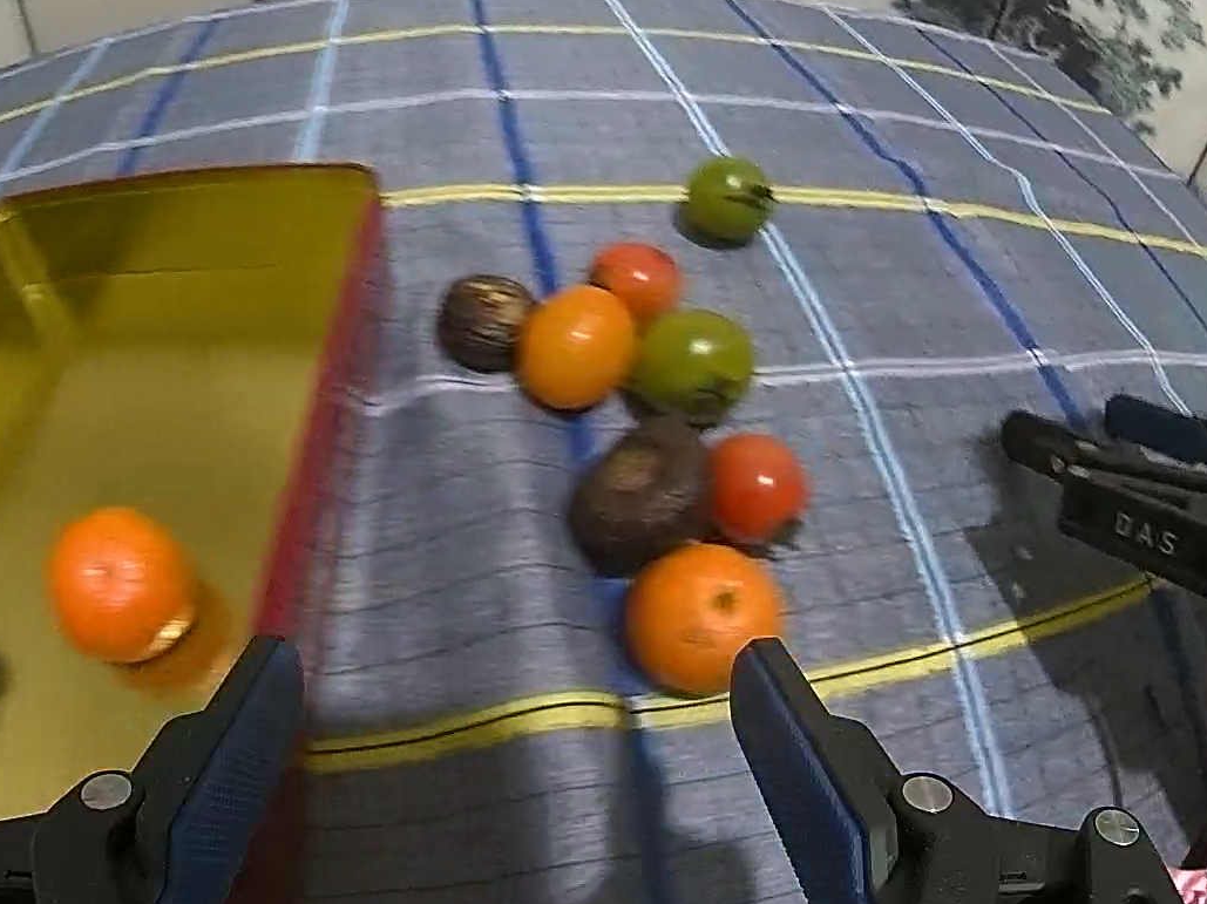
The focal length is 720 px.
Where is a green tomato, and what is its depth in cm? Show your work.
Location: (696, 361)
Opposite edges: (639, 344), (748, 384)
Span in the image = √((748 - 639)² + (384 - 344)²) = 116 px
Real span ≈ 3.5 cm
Depth = focal length × real span / span in the image = 720 × 3.5 / 116 = 21.7 cm
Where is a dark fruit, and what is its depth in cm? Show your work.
Location: (637, 503)
Opposite edges: (573, 534), (706, 460)
Span in the image = √((706 - 573)² + (534 - 460)²) = 152 px
Real span ≈ 4.0 cm
Depth = focal length × real span / span in the image = 720 × 4.0 / 152 = 18.9 cm
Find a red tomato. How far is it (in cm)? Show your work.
Location: (760, 488)
Opposite edges: (757, 433), (760, 542)
Span in the image = √((760 - 757)² + (542 - 433)²) = 109 px
Real span ≈ 3.0 cm
Depth = focal length × real span / span in the image = 720 × 3.0 / 109 = 19.8 cm
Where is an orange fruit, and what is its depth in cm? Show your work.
Location: (702, 604)
Opposite edges: (645, 672), (752, 558)
Span in the image = √((752 - 645)² + (672 - 558)²) = 156 px
Real span ≈ 3.8 cm
Depth = focal length × real span / span in the image = 720 × 3.8 / 156 = 17.5 cm
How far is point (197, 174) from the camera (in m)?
0.230
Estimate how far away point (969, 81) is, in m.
0.451
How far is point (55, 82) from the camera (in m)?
0.422
